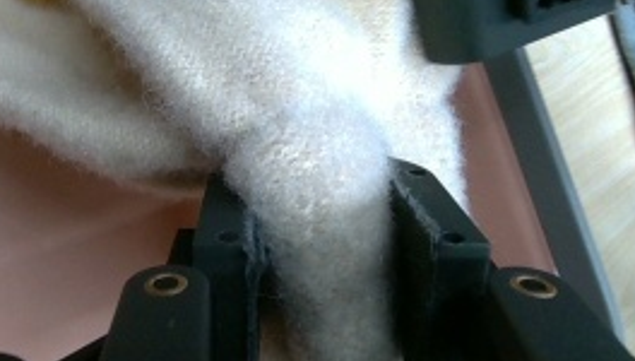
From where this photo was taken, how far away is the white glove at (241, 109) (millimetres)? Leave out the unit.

89

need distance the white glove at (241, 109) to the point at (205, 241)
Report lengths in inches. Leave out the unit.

1.0

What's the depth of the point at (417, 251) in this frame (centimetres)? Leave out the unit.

8.2

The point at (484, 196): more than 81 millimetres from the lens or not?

yep

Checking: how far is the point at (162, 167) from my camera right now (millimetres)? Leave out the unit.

98

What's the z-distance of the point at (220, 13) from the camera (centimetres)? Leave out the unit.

9.2

